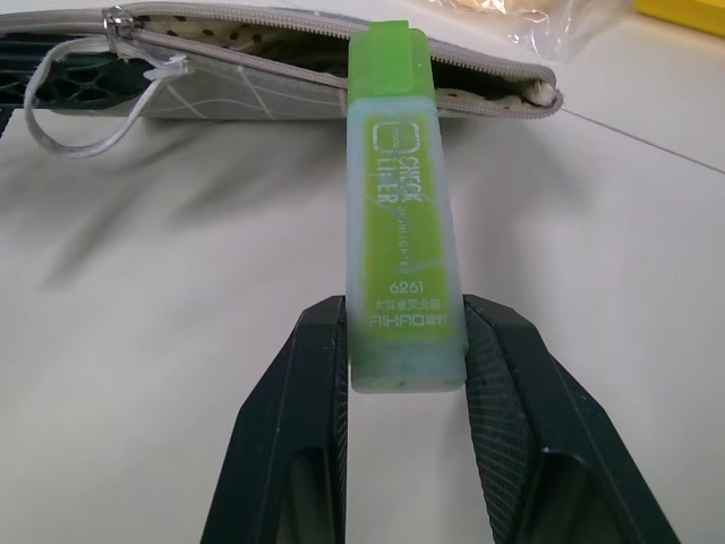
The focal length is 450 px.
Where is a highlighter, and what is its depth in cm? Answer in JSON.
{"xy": [398, 205], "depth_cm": 9.6}
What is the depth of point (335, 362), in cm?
7.0
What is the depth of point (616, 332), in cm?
15.9
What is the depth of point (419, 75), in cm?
11.6
